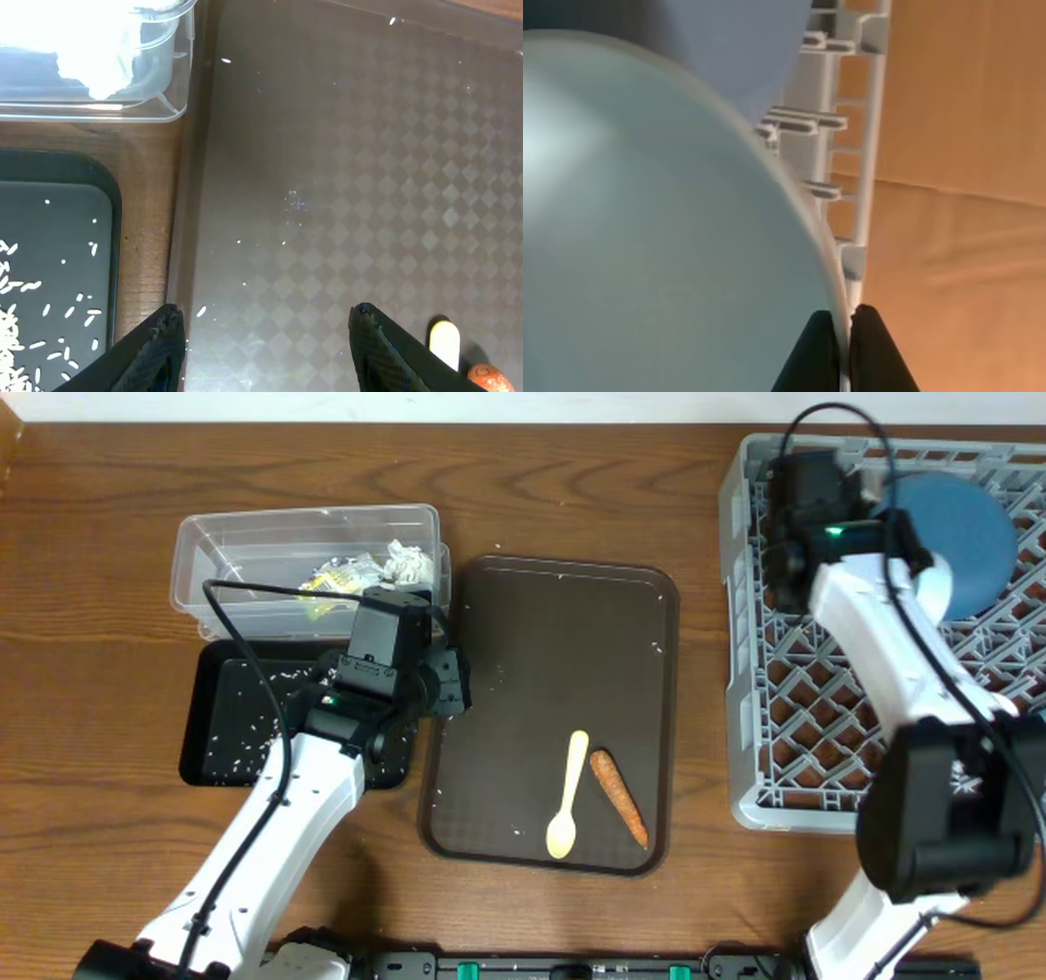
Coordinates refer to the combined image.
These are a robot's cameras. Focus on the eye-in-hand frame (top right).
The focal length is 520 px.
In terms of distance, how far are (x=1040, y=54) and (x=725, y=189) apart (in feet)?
1.336

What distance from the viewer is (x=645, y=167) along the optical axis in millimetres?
132

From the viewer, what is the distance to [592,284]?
0.146 metres

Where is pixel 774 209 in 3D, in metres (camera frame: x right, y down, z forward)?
(-0.002, 0.003, 0.126)

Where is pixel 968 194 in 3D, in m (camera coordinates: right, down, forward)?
(0.180, -0.002, 0.493)

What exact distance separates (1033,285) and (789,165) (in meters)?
0.265

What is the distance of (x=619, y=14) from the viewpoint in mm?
155

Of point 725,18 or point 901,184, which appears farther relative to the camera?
point 901,184

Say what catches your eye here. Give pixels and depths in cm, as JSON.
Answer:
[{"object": "white bowl", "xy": [563, 244], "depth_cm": 14.4}]

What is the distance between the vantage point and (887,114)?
50.9cm

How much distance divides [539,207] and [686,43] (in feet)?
0.235

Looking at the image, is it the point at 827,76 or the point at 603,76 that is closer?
the point at 603,76

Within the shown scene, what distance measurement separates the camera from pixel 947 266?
1.702ft

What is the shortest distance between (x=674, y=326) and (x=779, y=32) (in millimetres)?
137

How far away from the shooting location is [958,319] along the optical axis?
0.526 meters

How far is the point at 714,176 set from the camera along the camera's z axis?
12.8 centimetres

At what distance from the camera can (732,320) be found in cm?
13.7

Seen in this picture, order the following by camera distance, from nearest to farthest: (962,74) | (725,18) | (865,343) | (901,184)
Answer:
(865,343)
(725,18)
(962,74)
(901,184)
